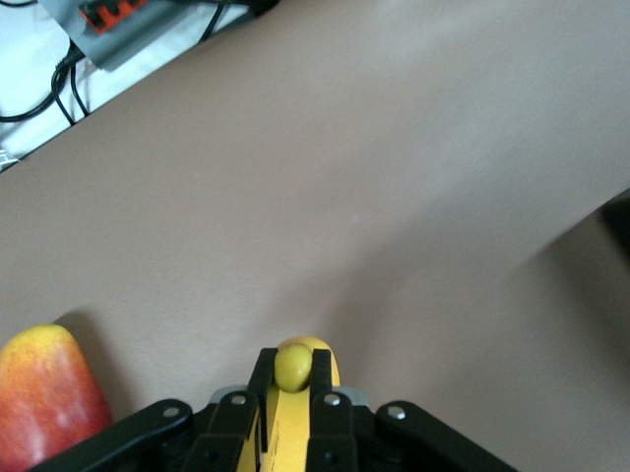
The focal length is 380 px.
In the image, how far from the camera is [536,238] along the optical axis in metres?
0.301

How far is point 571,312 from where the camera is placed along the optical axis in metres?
0.298

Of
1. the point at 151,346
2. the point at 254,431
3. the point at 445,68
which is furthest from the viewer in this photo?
the point at 445,68

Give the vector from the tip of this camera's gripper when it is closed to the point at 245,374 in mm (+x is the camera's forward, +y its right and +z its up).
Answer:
(126, -45, -40)

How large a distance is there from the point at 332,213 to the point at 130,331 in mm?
180

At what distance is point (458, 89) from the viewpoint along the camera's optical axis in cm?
30.9

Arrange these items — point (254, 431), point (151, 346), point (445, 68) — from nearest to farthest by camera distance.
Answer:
1. point (254, 431)
2. point (151, 346)
3. point (445, 68)

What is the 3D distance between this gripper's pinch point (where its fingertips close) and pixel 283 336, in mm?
130

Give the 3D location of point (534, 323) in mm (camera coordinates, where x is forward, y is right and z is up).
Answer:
(297, 169, -65)

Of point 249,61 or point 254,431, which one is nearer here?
point 254,431

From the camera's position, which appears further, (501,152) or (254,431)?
(501,152)

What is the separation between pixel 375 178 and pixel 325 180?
4.0 cm

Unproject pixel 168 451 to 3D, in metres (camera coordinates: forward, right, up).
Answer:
(0.106, -0.042, -0.059)

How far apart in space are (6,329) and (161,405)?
0.263 m

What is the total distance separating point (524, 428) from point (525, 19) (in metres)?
0.330

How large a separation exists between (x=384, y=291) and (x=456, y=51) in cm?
20.6

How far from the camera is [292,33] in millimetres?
310

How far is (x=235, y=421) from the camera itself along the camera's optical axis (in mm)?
107

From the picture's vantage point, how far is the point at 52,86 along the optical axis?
0.975ft

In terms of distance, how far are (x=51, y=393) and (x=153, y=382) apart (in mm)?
66

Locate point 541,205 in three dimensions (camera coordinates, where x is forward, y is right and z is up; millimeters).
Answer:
(303, 179, 28)

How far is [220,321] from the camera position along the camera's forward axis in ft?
0.961

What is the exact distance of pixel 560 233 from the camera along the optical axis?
302 millimetres

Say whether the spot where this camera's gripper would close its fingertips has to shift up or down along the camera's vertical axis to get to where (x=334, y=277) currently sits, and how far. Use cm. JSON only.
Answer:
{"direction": "up", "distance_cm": 3.3}

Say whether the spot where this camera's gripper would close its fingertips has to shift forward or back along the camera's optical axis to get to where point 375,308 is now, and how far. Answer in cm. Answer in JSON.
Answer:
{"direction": "forward", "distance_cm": 13.1}

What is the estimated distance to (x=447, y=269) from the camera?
0.299 m
